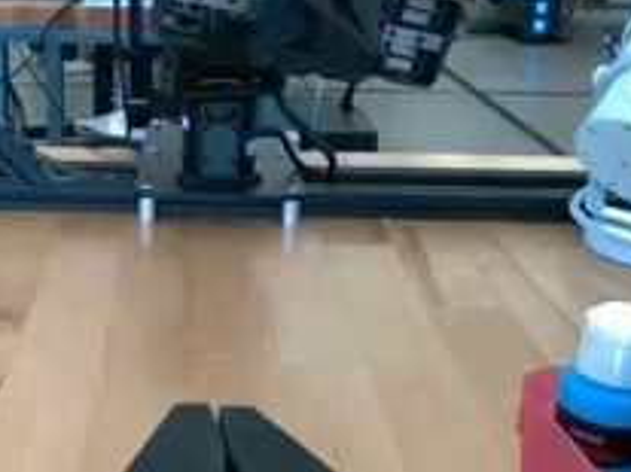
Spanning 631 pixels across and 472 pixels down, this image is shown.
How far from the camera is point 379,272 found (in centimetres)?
66.2

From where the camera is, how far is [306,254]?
68.4 centimetres

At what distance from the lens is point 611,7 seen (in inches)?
233.59

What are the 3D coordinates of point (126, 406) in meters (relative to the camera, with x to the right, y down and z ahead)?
(-0.092, 0.083, 0.471)

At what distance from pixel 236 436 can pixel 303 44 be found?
0.475m

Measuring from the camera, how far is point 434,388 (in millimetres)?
517

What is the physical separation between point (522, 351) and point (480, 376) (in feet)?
0.142

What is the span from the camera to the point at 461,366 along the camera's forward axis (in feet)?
1.779

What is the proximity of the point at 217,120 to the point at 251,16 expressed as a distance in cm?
17.2

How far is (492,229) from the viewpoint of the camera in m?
0.757

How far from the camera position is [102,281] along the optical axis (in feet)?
2.006

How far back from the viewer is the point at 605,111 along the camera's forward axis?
0.680 metres

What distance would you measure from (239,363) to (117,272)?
0.474ft

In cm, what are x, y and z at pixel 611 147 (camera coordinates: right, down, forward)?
(18.5, -5.6, 68.8)

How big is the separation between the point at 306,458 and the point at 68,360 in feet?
1.446

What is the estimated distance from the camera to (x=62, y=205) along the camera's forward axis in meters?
0.738

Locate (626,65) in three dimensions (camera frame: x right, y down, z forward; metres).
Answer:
(0.195, -0.109, 0.694)
